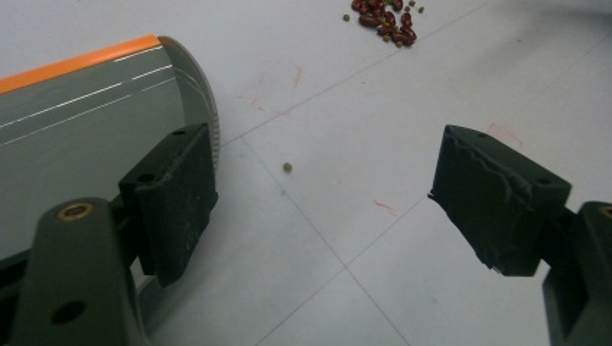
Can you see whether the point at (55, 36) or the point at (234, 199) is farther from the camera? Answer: point at (55, 36)
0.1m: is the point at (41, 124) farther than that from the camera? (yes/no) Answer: yes
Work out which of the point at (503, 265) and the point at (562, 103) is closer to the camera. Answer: point at (503, 265)
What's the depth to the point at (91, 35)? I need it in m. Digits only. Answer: 0.19
